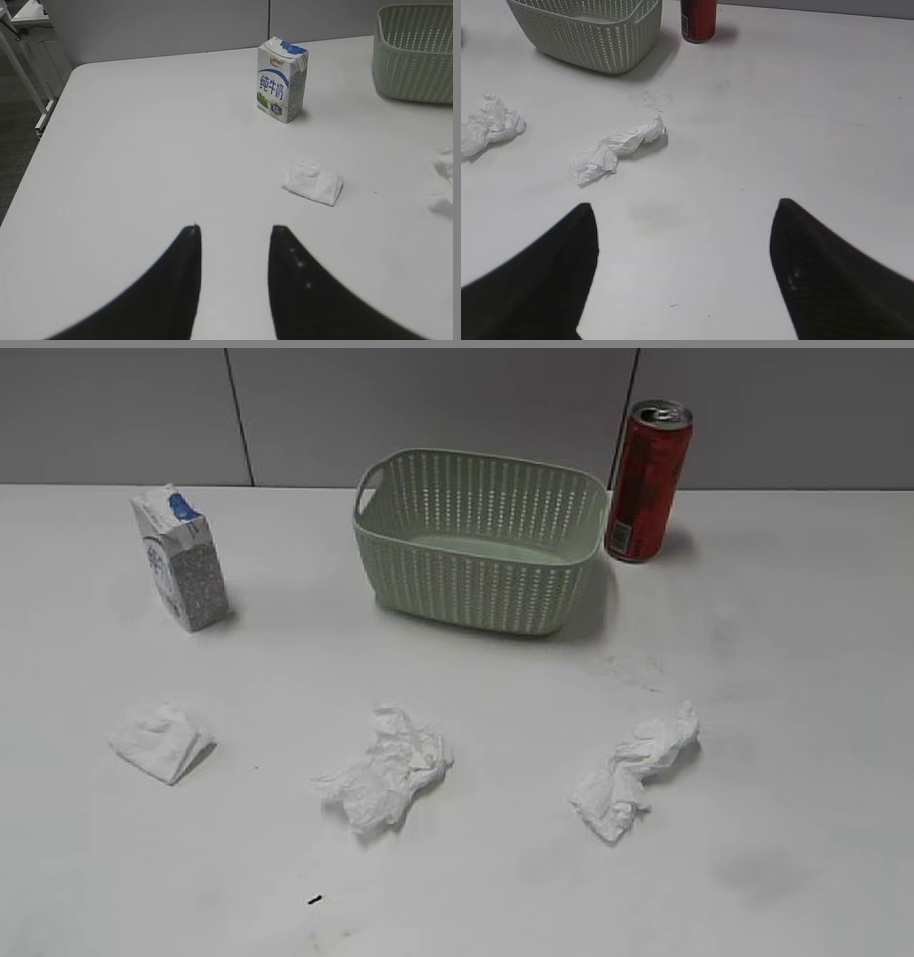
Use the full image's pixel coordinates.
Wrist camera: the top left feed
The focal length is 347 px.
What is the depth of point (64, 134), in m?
0.52
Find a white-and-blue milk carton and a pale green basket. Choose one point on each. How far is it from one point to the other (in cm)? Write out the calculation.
White-and-blue milk carton: at (281, 80), depth ≈ 46.4 cm
Pale green basket: at (418, 53), depth ≈ 45.4 cm
Difference in the image plane ≈ 17.8 cm
Depth difference = 46.4 − 45.4 = 1.0 cm
Straight-line distance = √(difference in the image plane² + depth difference²) = √(17.8² + 1.0²) = 17.8 cm
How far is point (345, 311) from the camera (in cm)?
7.0
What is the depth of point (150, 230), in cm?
39.7
